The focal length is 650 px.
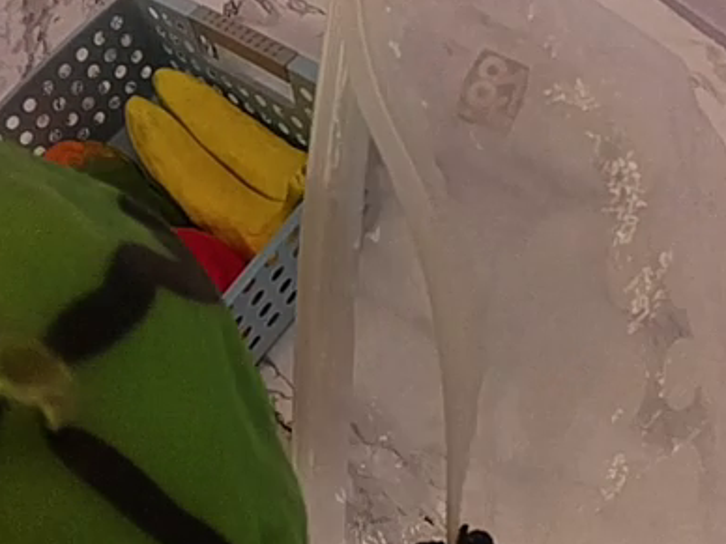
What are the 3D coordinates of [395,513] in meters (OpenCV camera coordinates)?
(0.013, 0.105, 0.267)

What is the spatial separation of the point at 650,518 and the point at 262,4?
420 mm

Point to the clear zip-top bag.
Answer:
(597, 286)

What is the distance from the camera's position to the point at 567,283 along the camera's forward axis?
30.3 cm

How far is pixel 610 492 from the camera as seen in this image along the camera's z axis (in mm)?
256

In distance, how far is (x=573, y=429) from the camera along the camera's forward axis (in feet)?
0.896

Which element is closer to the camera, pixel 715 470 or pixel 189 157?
pixel 715 470

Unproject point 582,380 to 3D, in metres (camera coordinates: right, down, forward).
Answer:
(0.101, 0.051, 0.284)

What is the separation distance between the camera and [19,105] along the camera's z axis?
0.340m

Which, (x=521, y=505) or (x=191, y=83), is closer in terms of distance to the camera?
(x=521, y=505)

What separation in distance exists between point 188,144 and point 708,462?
0.320 metres

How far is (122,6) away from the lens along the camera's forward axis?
1.182 ft

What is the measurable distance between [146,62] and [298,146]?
0.425ft

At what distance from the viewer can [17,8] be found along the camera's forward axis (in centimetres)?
50.9

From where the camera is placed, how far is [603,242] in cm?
30.7

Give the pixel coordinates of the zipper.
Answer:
(332, 286)

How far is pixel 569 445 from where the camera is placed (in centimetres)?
26.9

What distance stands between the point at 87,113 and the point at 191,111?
0.272 ft
